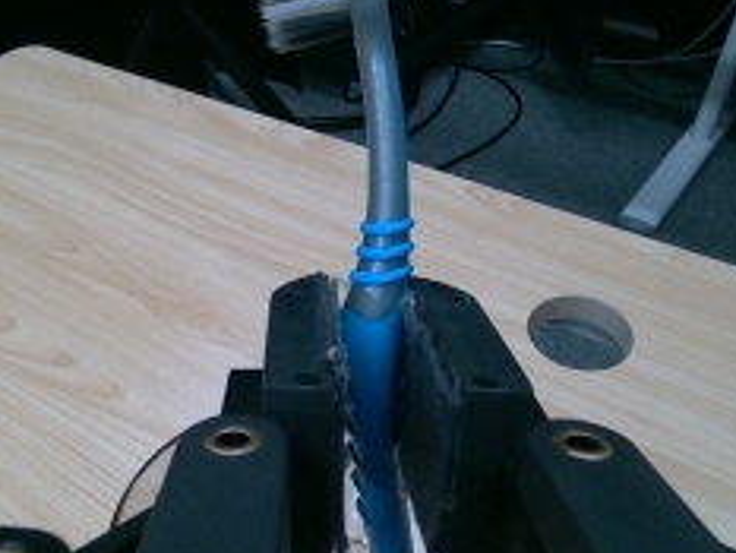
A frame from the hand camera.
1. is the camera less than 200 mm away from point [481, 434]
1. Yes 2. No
1
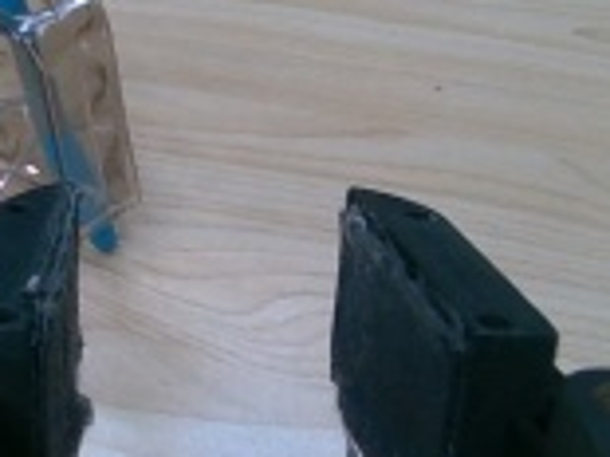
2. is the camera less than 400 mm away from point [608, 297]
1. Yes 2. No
1
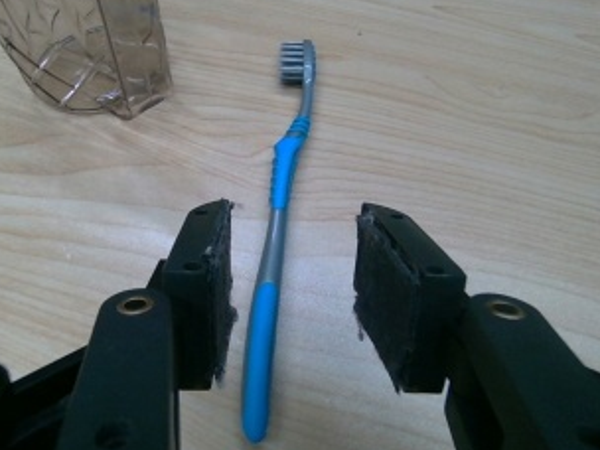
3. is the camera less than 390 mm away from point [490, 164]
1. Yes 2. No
1
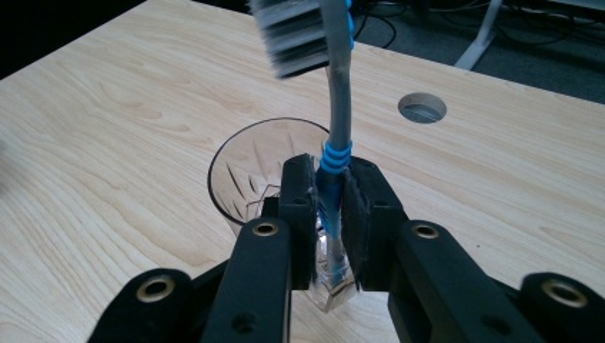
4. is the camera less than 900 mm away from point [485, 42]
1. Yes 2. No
2
